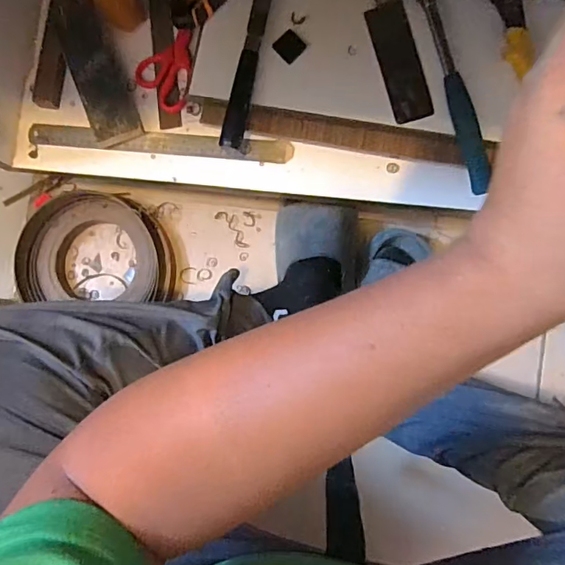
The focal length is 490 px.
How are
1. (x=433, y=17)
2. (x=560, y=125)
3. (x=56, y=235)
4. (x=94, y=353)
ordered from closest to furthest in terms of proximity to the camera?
(x=560, y=125) < (x=94, y=353) < (x=433, y=17) < (x=56, y=235)

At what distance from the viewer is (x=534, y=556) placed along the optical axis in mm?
413

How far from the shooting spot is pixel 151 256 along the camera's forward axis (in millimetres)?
715

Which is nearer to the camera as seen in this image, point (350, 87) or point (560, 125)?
point (560, 125)

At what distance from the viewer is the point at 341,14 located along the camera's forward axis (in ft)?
1.839

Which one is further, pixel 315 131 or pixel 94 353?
pixel 315 131

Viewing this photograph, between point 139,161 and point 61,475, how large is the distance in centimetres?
46.0

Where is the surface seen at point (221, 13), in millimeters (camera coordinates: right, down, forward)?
(-72, -307, 561)

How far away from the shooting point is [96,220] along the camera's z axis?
0.741 m

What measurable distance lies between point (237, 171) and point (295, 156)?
0.075 m

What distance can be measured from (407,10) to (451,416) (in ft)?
1.460

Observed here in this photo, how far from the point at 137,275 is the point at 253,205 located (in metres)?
0.206

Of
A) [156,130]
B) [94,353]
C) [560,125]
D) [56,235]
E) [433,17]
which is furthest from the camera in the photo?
[56,235]

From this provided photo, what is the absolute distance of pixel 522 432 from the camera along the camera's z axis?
503 millimetres

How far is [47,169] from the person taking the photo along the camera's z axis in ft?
2.075

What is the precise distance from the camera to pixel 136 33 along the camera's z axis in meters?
0.618

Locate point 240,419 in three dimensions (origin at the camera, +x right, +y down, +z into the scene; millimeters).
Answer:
(-20, 62, 216)

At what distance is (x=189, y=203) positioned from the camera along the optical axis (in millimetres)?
748

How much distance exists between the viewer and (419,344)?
189 mm

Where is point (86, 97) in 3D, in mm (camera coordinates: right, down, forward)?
(-244, -229, 594)

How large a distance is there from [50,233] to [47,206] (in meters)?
0.042

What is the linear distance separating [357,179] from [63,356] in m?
0.384

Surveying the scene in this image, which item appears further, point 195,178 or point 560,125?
point 195,178
